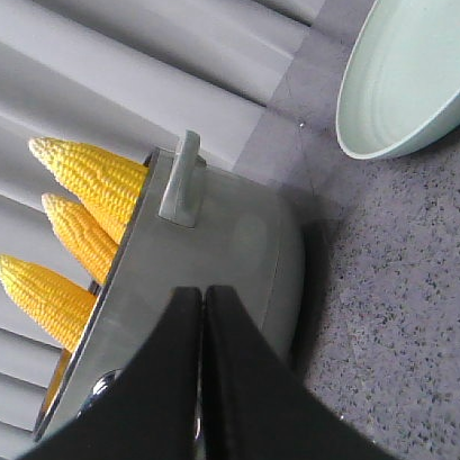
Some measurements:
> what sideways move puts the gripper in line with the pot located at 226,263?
1.7 cm right
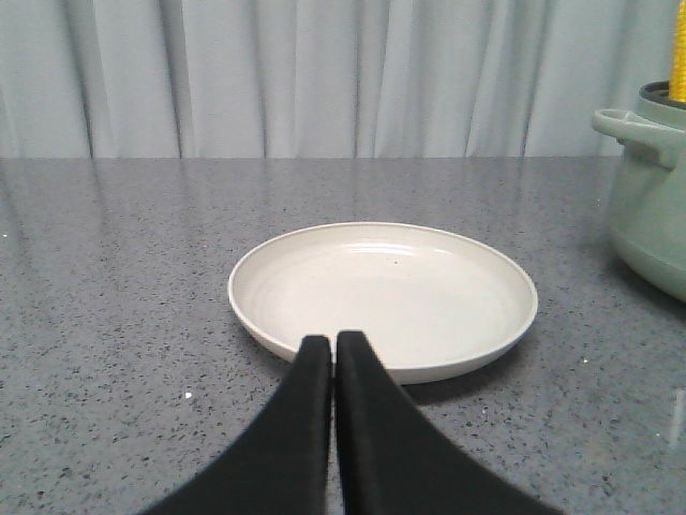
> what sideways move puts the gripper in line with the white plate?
4.2 cm right
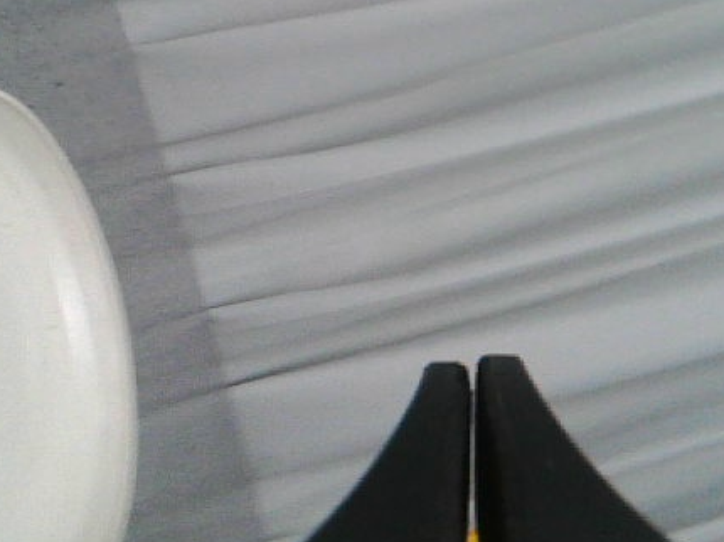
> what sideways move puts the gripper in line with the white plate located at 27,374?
19.4 cm left
